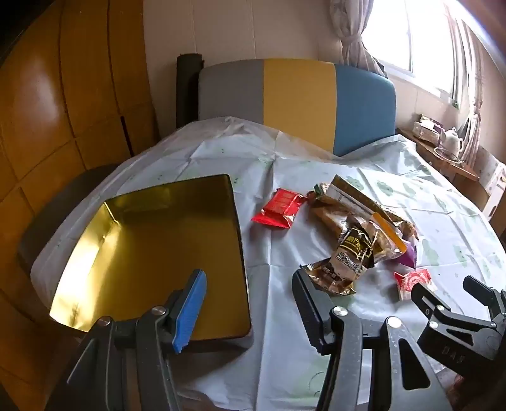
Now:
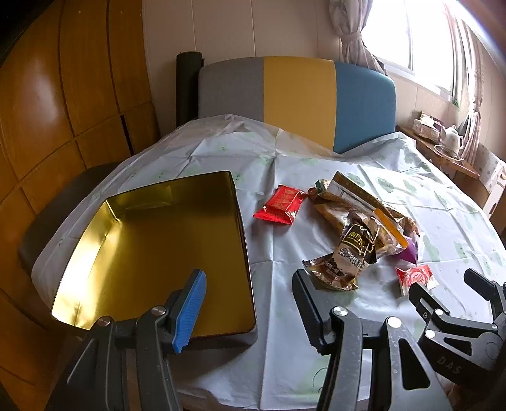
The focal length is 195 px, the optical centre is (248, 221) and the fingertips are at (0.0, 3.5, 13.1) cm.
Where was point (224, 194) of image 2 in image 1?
[222, 198]
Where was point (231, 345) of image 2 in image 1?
[227, 348]
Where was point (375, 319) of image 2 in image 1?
[375, 320]
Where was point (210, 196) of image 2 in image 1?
[209, 199]
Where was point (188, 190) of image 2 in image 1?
[186, 193]
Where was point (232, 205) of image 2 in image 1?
[230, 208]
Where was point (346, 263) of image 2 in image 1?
[344, 267]
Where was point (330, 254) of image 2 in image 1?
[328, 259]
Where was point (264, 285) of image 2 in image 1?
[261, 290]
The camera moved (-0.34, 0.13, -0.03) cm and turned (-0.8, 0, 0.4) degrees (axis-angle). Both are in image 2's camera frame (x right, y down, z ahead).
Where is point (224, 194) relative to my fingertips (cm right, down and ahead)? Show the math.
Same point in image 1: (222, 198)
Lens distortion: small
Without the rotation = (222, 198) rotated by (0.8, 0, -0.4) degrees = (222, 195)
Shift in x = 222 − 224 = -2 px, too small to triangulate
Depth by eye ≈ 35.8 cm
Right of the camera = (x − centre x) × depth ÷ focal length = (224 − 248) × 35.8 ÷ 195 = -4.4 cm
Down from the camera = (y − centre y) × depth ÷ focal length = (194 − 221) × 35.8 ÷ 195 = -5.0 cm
Offset = (right, down, depth) − fingertips = (-4.4, -5.0, 35.8) − (0.0, 3.5, 13.1) = (-4.4, -8.5, 22.7) cm
Would the fingertips close on that exact spot? no
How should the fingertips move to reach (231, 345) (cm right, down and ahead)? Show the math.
Same point in image 1: (227, 348)
Lens distortion: too large to triangulate
Depth by eye ≈ 16.9 cm
Right of the camera ≈ -1.7 cm
Down from the camera ≈ 12.6 cm
Offset = (right, down, depth) − fingertips = (-1.7, 12.6, 16.9) − (0.0, 3.5, 13.1) = (-1.7, 9.1, 3.8) cm
Would the fingertips close on that exact spot? no
